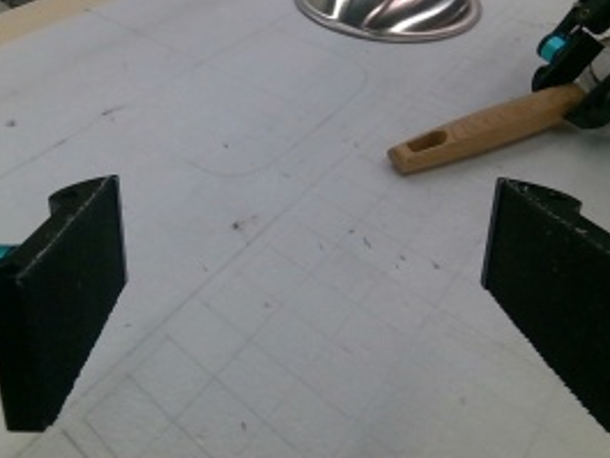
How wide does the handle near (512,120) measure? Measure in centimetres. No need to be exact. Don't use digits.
Two centimetres

